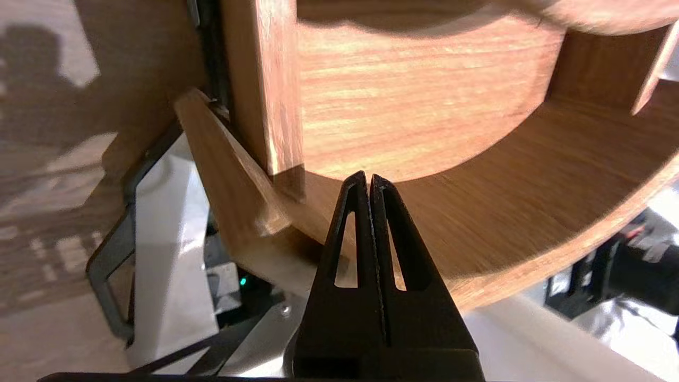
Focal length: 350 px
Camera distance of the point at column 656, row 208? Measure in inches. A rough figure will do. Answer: 20 inches or so.
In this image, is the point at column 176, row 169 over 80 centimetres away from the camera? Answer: no
